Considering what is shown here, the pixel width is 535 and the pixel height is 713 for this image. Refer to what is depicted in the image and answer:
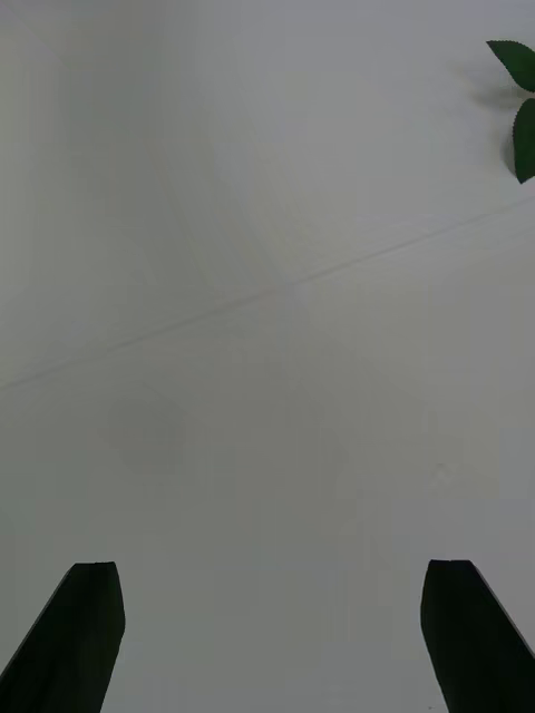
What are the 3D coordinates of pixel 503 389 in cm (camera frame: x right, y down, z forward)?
(16.2, 2.1, 29.2)

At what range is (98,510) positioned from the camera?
0.291m

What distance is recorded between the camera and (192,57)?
17.55 inches

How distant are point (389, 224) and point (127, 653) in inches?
13.70

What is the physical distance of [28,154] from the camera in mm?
419

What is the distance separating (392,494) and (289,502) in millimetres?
66

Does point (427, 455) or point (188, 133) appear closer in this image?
point (427, 455)

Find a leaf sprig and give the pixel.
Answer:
[526,138]

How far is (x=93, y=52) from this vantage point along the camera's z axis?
0.465 metres

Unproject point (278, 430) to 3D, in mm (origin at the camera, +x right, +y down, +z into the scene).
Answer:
(11, 49, 298)

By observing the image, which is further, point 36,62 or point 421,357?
point 36,62

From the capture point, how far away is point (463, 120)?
37.9 cm

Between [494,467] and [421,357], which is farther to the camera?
[421,357]

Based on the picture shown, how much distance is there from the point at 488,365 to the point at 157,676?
28.6 cm

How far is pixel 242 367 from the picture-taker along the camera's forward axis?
1.041 feet

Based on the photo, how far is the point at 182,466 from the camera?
296mm

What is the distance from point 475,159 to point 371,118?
0.321 feet

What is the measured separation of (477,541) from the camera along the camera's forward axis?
0.858ft
